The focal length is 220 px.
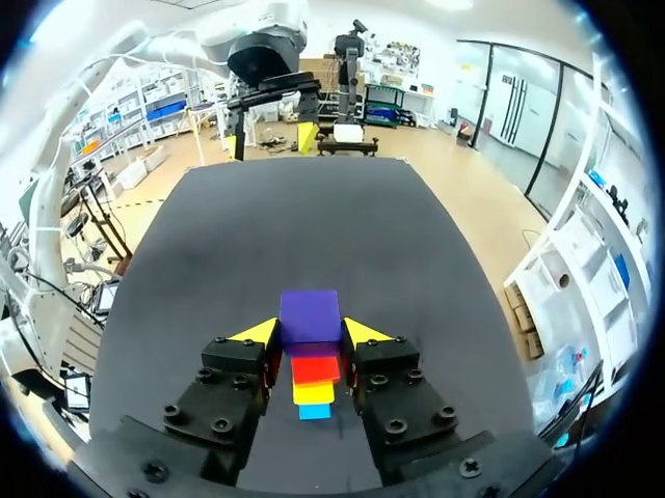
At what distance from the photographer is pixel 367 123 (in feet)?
11.007

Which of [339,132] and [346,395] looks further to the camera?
[339,132]

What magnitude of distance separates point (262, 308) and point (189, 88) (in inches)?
169.47

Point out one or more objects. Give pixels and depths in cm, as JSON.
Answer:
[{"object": "purple cube", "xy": [311, 316], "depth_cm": 9.9}]

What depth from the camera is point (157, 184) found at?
78.05 inches

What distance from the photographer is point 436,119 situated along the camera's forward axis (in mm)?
3790

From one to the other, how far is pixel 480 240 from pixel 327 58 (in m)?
3.618

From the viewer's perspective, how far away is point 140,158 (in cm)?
211.7

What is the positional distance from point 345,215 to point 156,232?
15.76 inches

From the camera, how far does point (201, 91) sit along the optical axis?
2.937 m

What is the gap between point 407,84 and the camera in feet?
10.831

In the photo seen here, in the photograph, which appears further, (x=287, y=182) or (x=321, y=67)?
(x=321, y=67)

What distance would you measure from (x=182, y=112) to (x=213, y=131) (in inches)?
35.52

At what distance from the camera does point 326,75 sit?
9.235ft

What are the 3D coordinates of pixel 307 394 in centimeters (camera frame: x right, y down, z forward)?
(-0.9, 11.9, 14.0)

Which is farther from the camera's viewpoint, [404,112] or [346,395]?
[404,112]

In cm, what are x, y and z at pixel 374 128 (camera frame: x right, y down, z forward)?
(94.2, -190.9, 326.2)

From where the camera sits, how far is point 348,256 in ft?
1.139
